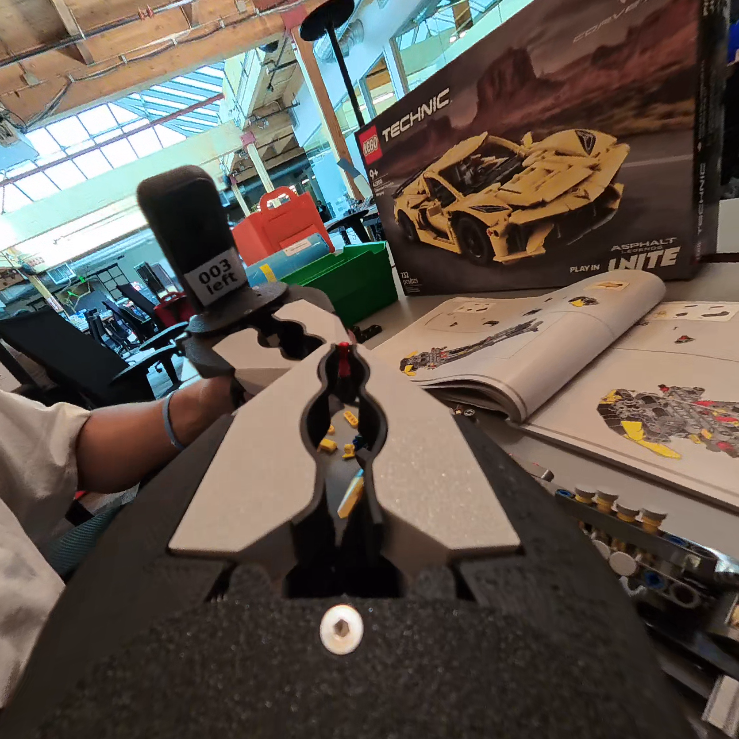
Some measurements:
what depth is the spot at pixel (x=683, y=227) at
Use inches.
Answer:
13.2 inches
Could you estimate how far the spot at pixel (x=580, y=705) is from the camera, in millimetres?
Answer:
43 millimetres
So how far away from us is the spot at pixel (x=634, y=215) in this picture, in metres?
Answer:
0.356 metres
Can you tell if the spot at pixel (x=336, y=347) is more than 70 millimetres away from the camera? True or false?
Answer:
true
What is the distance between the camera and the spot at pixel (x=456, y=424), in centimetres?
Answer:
9.3 centimetres
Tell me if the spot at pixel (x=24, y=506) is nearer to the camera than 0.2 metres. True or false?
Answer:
false
